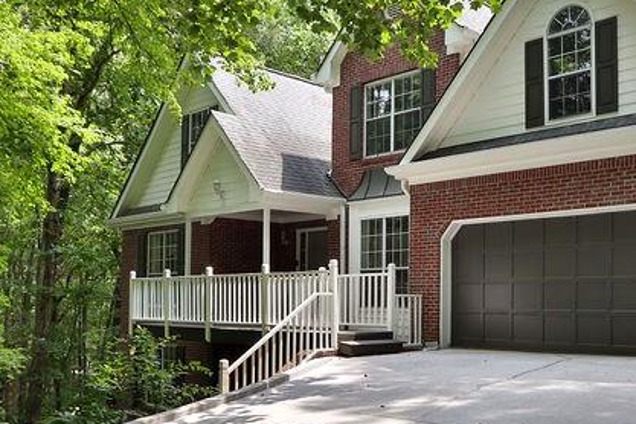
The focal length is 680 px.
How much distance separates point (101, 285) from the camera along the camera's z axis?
2512cm

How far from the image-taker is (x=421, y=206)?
12159 millimetres

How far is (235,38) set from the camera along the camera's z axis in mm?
9495

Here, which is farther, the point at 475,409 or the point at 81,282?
the point at 81,282

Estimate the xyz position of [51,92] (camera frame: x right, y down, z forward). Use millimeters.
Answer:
(-4015, -1784, 11910)

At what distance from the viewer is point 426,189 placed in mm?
12152

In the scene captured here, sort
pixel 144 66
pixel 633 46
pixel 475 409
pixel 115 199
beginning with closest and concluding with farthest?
pixel 475 409 < pixel 633 46 < pixel 144 66 < pixel 115 199

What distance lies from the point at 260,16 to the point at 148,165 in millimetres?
8856

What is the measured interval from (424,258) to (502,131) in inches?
101

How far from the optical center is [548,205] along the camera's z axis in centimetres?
1034

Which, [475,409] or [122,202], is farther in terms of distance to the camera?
[122,202]

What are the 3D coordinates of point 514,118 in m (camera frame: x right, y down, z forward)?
(3.36, -1.56, 11.29)

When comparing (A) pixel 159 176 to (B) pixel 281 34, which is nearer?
(A) pixel 159 176

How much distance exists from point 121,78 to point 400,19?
11.9 m

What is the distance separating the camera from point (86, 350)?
80.2 ft

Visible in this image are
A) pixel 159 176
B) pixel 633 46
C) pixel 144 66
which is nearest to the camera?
pixel 633 46

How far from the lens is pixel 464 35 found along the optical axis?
1402 centimetres

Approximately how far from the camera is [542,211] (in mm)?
10431

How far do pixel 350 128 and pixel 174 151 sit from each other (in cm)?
516

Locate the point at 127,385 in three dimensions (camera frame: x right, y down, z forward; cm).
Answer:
(-324, 312, 1258)

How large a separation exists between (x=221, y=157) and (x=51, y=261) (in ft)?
21.7

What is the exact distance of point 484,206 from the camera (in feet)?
36.7

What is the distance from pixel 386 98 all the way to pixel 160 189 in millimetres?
6823
